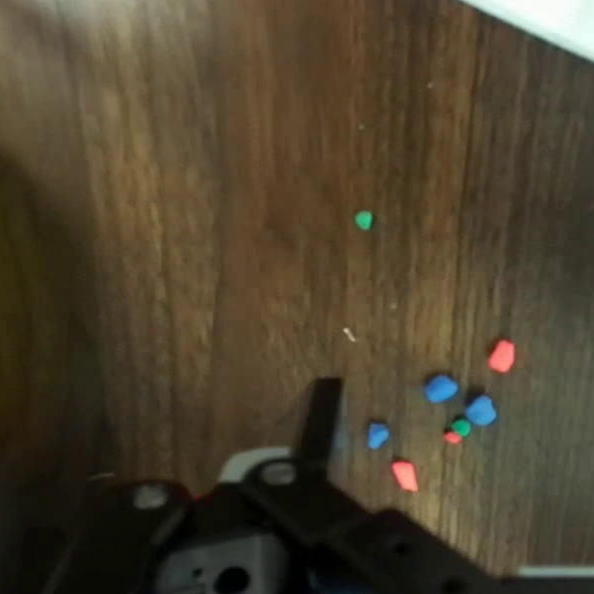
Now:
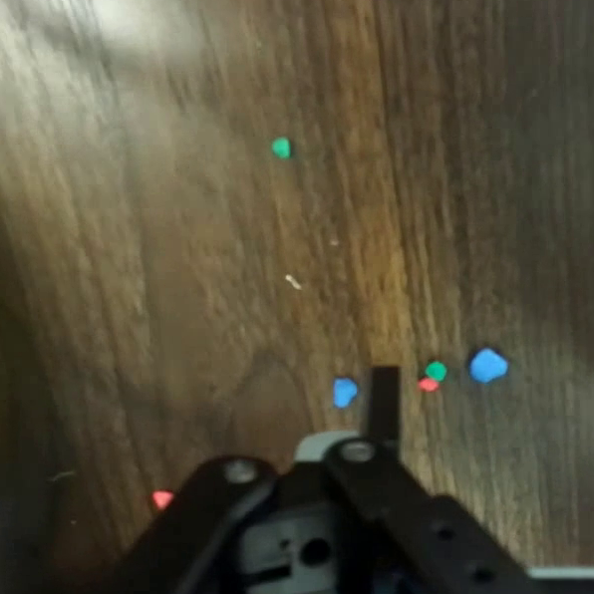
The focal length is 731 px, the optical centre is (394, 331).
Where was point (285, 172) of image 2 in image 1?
[362, 240]
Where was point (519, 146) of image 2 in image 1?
[571, 247]
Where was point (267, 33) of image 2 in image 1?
[371, 119]
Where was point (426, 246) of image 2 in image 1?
[473, 320]
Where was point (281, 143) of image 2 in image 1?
[364, 215]
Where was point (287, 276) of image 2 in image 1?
[345, 329]
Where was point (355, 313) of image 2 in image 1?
[399, 368]
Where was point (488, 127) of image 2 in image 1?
[548, 228]
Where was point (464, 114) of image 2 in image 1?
[530, 214]
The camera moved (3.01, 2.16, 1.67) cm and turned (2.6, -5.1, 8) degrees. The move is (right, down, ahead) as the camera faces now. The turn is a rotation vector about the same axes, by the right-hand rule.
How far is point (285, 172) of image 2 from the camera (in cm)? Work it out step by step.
Match in image 1: (362, 240)
Lens distortion: small
With the camera's turn undone = (362, 240) rotated by (-2.6, 5.1, -8) degrees = (417, 274)
Parallax in x = 417 − 285 = 132 px
Pixels from centre = 417 − 394 = 23 px
Depth = (focal length × move right − pixels from centre × move ahead) / parallax = (731 × 3.01 − 23 × 1.67) / 132 = (2200.31 − 38.41) / 132 = 2161.9 / 132 = 16.4 cm
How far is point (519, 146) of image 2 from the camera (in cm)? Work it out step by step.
Match in image 1: (571, 247)
Lens distortion: small
With the camera's turn undone = (571, 247) rotated by (-2.6, 5.1, -8) degrees = (629, 250)
Parallax in x = 629 − 519 = 110 px
Pixels from centre = 629 − 394 = 235 px
Depth = (focal length × move right − pixels from centre × move ahead) / parallax = (731 × 3.01 − 235 × 1.67) / 110 = (2200.31 − 392.45) / 110 = 1807.86 / 110 = 16.4 cm
